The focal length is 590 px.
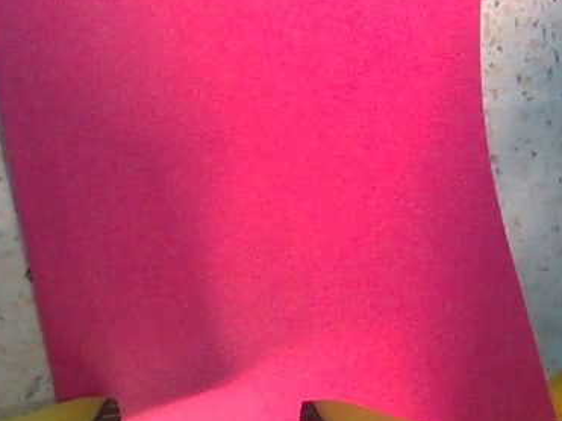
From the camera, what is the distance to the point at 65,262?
81mm

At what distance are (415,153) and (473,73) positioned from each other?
0.072ft

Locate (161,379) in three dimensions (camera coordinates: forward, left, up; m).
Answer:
(0.094, 0.019, -0.027)

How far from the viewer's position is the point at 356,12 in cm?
10.3

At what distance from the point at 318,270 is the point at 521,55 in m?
0.067

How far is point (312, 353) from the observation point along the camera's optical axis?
0.368ft

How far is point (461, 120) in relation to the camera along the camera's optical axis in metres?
0.124

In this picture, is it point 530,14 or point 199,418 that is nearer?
point 199,418

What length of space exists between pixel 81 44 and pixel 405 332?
86 mm

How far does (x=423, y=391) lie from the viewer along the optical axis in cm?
13.2

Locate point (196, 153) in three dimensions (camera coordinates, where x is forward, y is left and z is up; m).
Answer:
(0.089, 0.013, 0.009)

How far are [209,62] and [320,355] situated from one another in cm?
5.8

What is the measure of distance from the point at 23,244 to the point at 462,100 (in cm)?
8.9

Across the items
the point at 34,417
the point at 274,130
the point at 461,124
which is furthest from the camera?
the point at 461,124

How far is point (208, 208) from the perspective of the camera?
0.305ft

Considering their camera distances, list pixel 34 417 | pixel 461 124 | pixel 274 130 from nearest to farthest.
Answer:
pixel 34 417 < pixel 274 130 < pixel 461 124

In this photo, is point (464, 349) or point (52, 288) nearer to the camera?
point (52, 288)

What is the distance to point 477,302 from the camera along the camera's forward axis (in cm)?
13.8

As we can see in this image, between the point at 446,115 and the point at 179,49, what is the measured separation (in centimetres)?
5.9

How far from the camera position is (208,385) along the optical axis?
0.327 feet

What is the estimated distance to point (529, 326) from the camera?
6.00 inches

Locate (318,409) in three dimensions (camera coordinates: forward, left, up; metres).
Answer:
(0.085, -0.005, -0.028)
